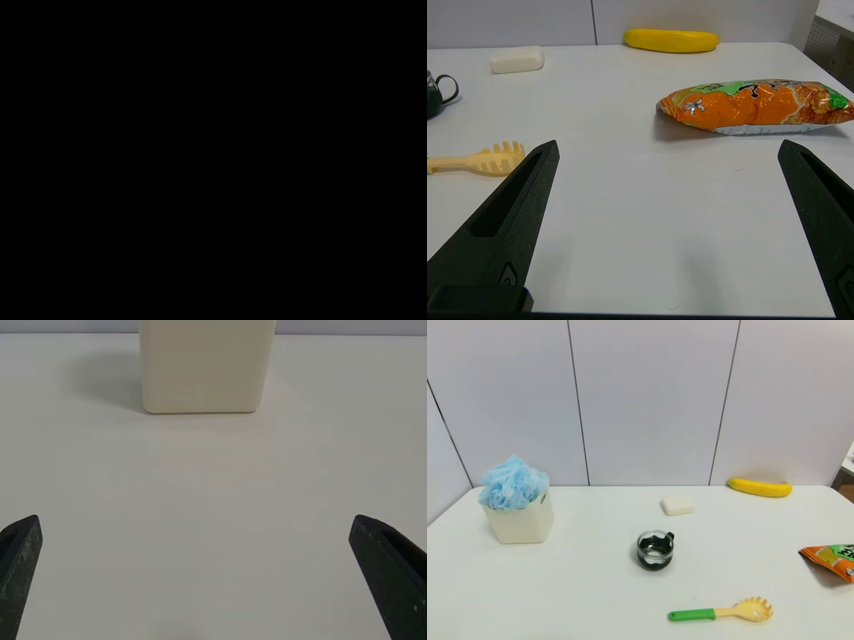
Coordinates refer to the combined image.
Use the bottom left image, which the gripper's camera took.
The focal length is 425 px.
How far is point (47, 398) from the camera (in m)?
0.427
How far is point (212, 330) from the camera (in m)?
0.342
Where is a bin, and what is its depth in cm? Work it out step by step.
Pixel: (206, 358)
Edges: (141, 356), (268, 356)
Size in pixels = 268 − 141 = 127 px
True size ≈ 10.8 cm
Distance = focal length × true size / size in pixels = 425 × 10.8 / 127 = 36.1 cm
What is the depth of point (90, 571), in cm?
25.0
